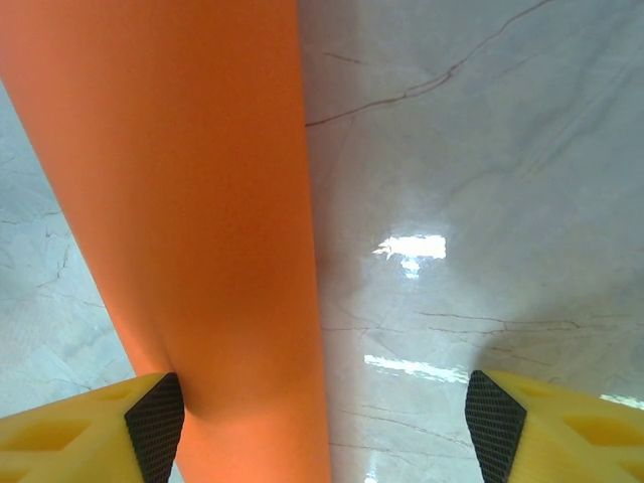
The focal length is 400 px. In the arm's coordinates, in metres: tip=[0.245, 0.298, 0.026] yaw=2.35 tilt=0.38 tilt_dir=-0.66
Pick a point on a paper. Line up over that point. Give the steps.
Paper: pixel (192, 201)
Spot straight below the gripper: (345, 345)
Offset right in the image ≈ -0.026 m
Offset up in the image ≈ 0.047 m
Image right, in the arm's axes = (cos(yaw), sin(yaw)) = (cos(2.35), sin(2.35)) = (-0.703, 0.711)
Image up, in the arm's axes = (-sin(yaw), cos(yaw)) = (-0.711, -0.703)
Move = offset right * image right + offset up * image up = -0.026 * (-0.703, 0.711) + 0.047 * (-0.711, -0.703) = (-0.015, -0.052) m
Goal = tip + move = (0.245, 0.298) + (-0.015, -0.052) = (0.230, 0.246) m
Distance to move = sqrt((-0.015)^2 + (-0.052)^2) = 0.054 m
Lined up to begin with (within 0.02 m)? 0.054 >= 0.02, so no
